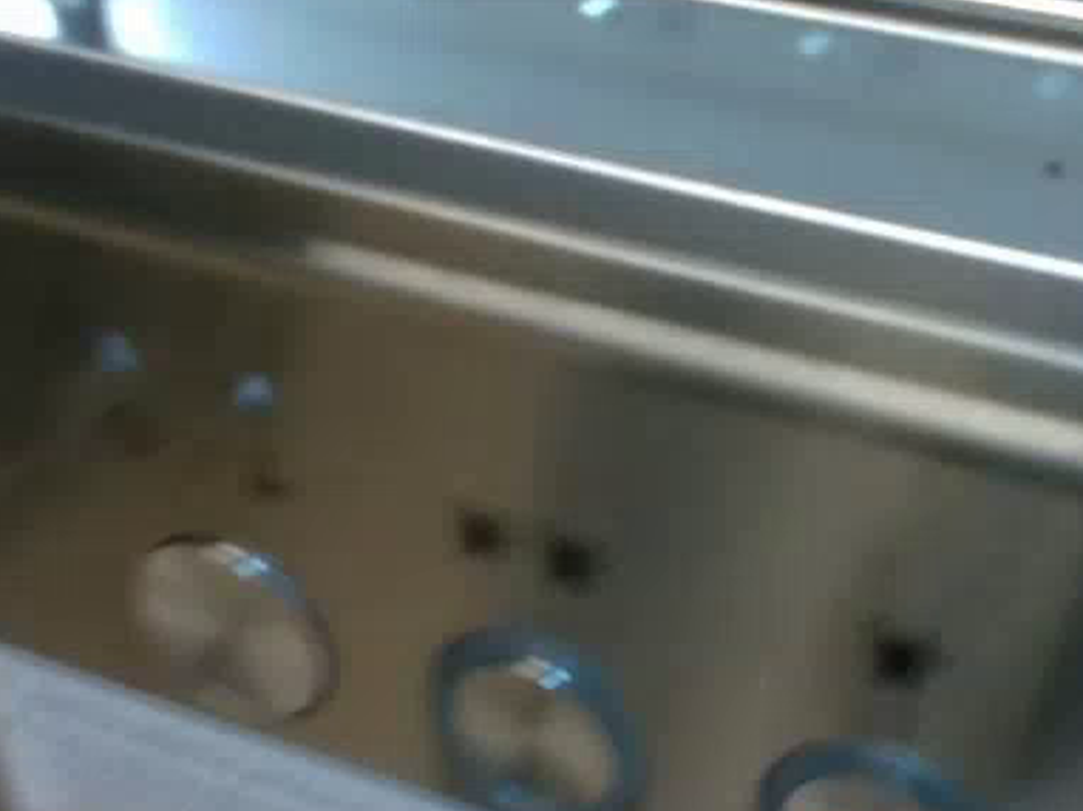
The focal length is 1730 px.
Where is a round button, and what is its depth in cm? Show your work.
Location: (225, 616)
Opposite edges: (158, 548), (315, 704)
Size in the image = sqrt((315 - 158)^2 + (704 - 548)^2) = 221 px
Physical size: about 1.9 cm
Distance from the camera = focal length * physical size / size in the image = 1730 * 1.9 / 221 = 14.9 cm
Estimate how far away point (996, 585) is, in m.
0.118
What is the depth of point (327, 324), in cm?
13.1
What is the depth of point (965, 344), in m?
0.110
